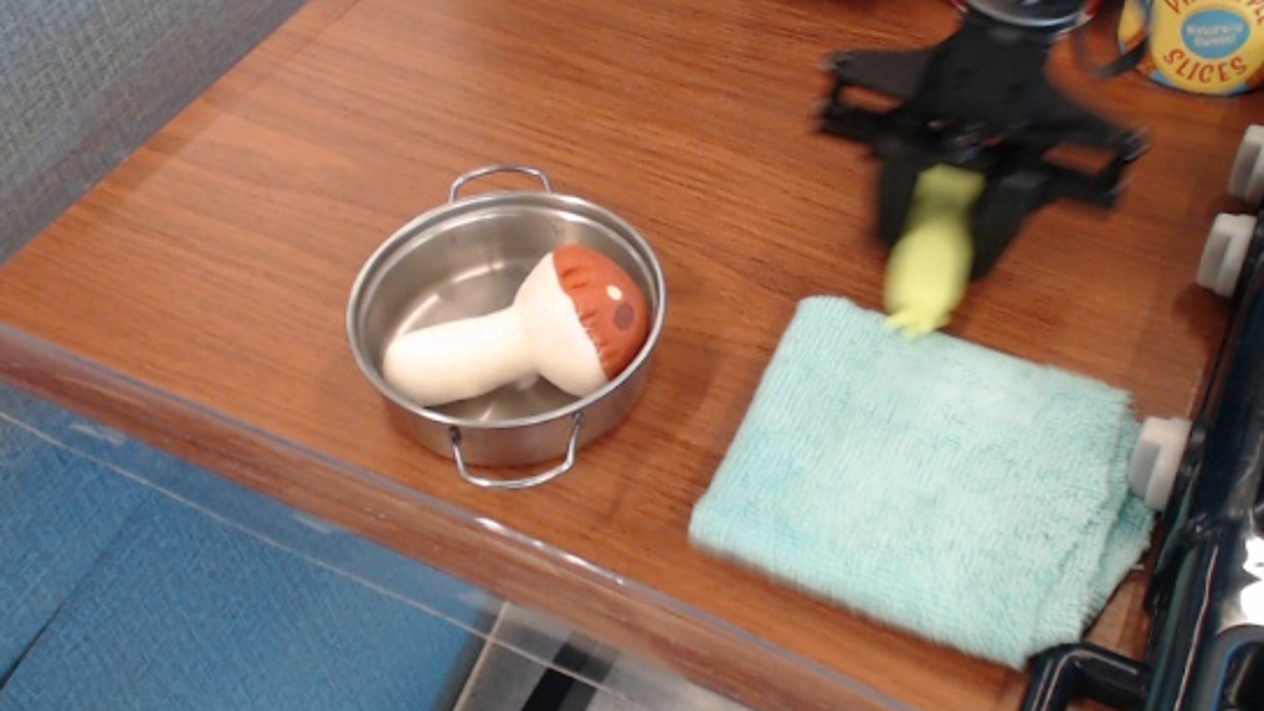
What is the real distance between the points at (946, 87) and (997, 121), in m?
0.020
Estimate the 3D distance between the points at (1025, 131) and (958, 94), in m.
0.024
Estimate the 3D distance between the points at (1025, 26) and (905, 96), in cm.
5.2
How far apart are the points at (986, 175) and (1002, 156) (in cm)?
0.8
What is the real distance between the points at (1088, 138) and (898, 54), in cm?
6.6
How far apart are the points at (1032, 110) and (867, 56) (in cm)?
5.5
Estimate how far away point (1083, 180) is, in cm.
45.2
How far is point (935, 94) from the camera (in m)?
0.443
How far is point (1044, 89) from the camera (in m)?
0.453
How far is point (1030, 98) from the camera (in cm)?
42.8
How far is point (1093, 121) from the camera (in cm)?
44.4
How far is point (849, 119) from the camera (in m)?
0.459
